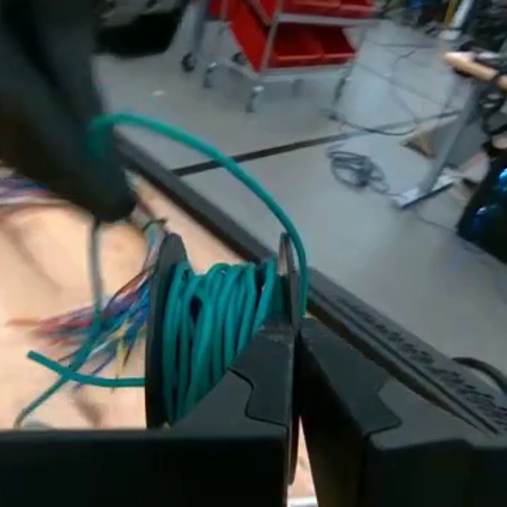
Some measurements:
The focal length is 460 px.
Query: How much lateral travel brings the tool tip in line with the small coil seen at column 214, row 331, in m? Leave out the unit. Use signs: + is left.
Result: 0.019
